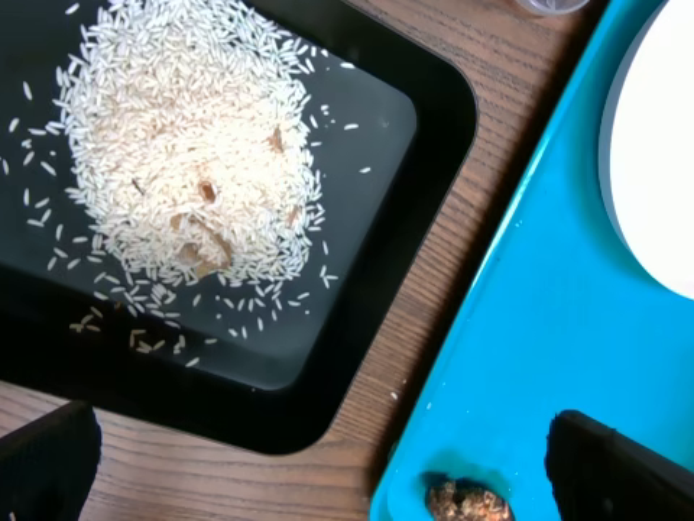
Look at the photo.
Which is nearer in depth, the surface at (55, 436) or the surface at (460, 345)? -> Weighing the surface at (55, 436) against the surface at (460, 345) for camera distance, the nearer is the surface at (55, 436).
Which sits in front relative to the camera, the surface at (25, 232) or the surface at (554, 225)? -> Of the surface at (25, 232) and the surface at (554, 225), nearest the camera position is the surface at (25, 232).
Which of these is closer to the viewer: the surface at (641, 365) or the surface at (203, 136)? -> Of the two, the surface at (641, 365) and the surface at (203, 136), the one nearest the camera is the surface at (203, 136).
